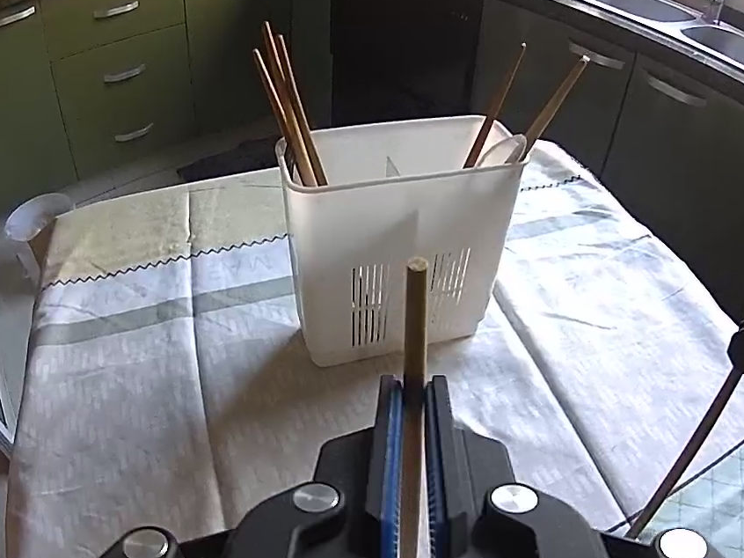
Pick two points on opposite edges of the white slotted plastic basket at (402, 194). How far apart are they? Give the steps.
Real span ≈ 13.7 cm
Edge pixels: (290, 252), (508, 223)
Span in the image = √((508 − 290)² + (252 − 223)²) = 220 px
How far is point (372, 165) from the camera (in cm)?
34.7
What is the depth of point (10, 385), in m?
1.084
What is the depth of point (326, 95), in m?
1.834
